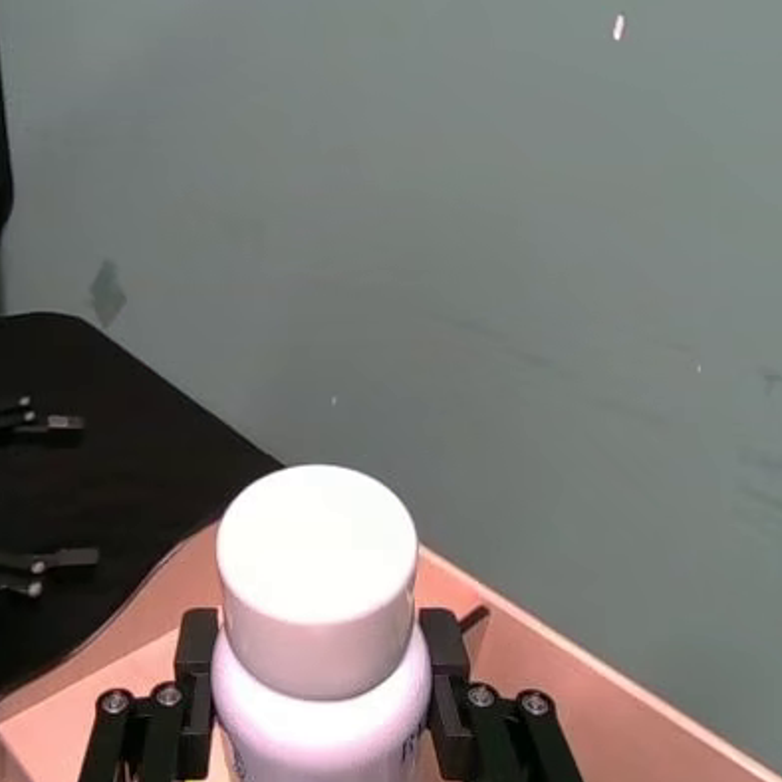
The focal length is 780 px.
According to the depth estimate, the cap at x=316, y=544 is 5 inches from the camera.
